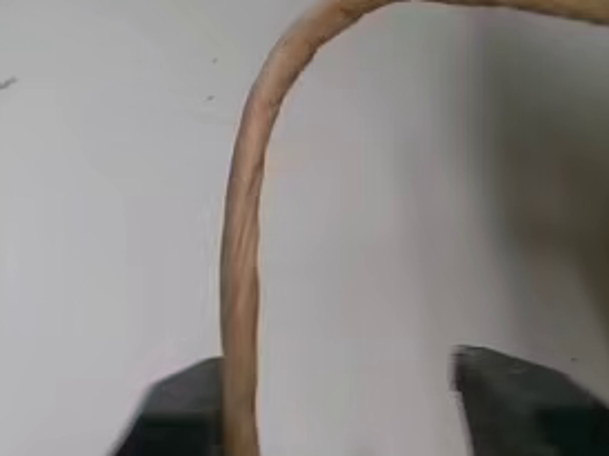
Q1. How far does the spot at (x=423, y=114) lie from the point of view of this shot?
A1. 18.6 cm

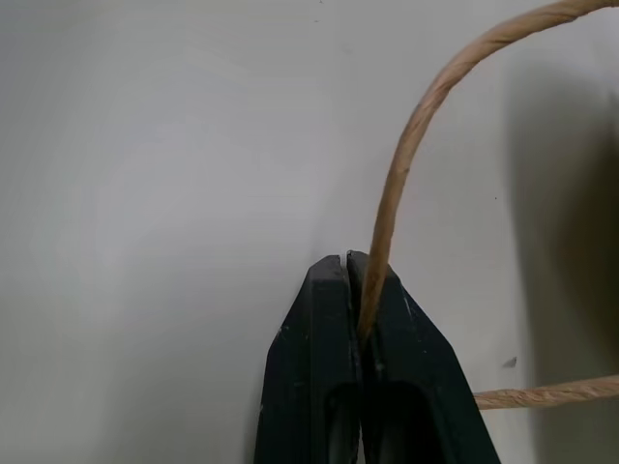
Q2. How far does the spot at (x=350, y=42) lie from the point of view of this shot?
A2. 12.4 cm

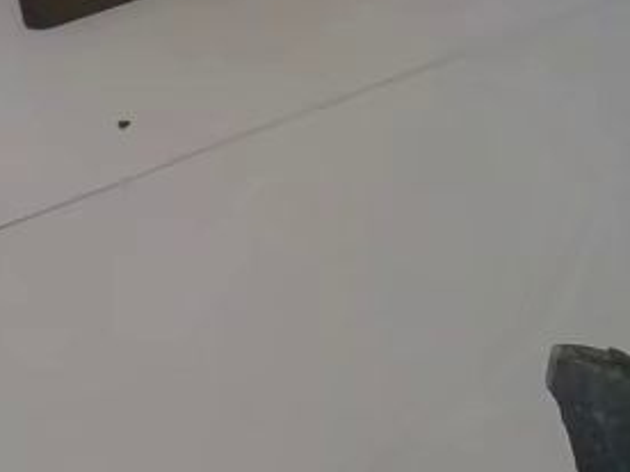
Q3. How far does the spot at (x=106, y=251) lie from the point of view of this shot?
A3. 26.6 cm

